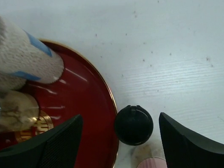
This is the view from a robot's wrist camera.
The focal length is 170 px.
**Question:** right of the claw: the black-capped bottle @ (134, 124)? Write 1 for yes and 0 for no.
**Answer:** 1

